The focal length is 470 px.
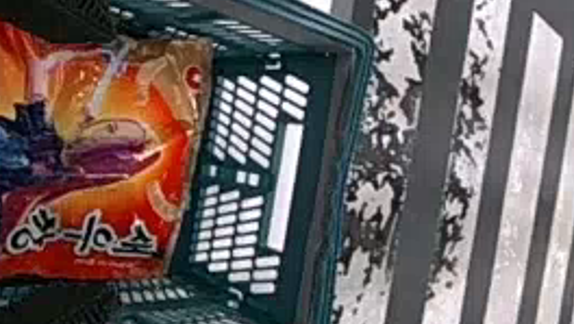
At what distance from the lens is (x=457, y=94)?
2.227 metres

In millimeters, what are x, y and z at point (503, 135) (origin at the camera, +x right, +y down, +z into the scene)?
(1212, -146, 2640)

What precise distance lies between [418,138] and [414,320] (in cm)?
86.0

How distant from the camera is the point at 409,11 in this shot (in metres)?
1.885

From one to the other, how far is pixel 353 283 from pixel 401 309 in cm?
41.3

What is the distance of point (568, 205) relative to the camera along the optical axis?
11.856 feet

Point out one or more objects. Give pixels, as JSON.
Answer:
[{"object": "orange snack bag", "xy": [42, 175]}]

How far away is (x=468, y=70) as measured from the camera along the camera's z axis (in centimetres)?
227.7

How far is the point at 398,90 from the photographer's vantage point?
6.204 feet

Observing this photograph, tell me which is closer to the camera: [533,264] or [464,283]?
[464,283]

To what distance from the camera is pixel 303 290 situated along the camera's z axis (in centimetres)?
29.4

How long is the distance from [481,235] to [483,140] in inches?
21.20

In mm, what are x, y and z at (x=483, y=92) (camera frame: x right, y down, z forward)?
(1007, -357, 2413)

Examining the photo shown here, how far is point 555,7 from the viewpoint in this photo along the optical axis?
9.719 feet

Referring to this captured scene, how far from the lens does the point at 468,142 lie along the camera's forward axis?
236.3cm

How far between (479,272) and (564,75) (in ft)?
5.175

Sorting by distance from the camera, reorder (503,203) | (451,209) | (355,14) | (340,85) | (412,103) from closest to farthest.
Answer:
(340,85) → (355,14) → (412,103) → (451,209) → (503,203)

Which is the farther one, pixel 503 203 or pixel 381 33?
pixel 503 203
